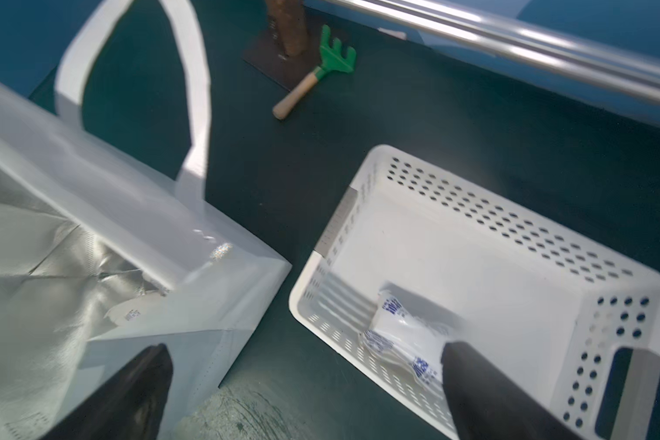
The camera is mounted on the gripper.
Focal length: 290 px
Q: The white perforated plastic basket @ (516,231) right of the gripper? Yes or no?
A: yes
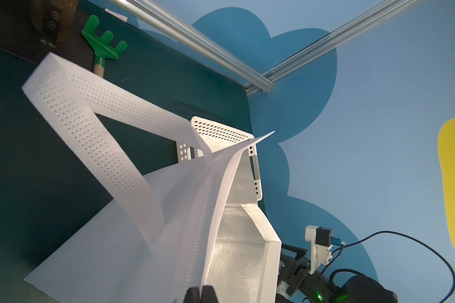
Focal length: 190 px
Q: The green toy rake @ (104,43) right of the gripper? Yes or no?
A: no
